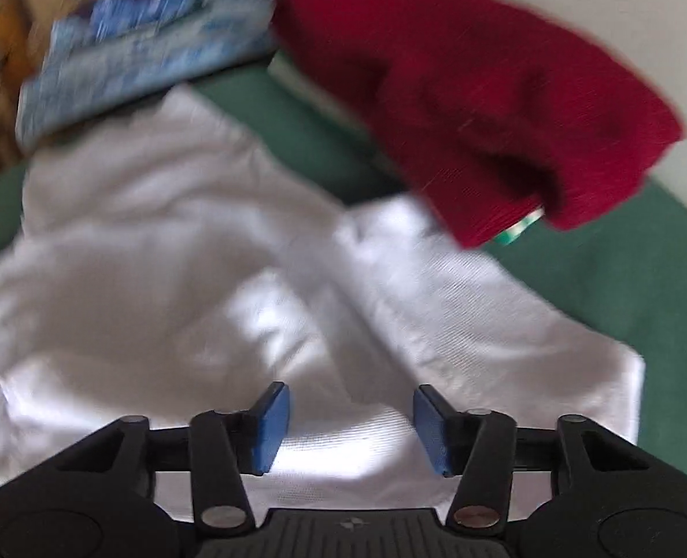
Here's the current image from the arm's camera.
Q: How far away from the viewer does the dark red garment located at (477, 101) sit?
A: 18.6 centimeters or so.
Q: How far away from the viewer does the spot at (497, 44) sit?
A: 21.6 centimeters or so.
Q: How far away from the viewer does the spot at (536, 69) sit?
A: 19.5 centimeters or so.
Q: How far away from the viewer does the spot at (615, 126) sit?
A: 17.2 centimeters or so.
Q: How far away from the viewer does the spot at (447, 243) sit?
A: 22.4 centimeters or so.
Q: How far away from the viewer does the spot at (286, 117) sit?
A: 33.3 centimeters or so.
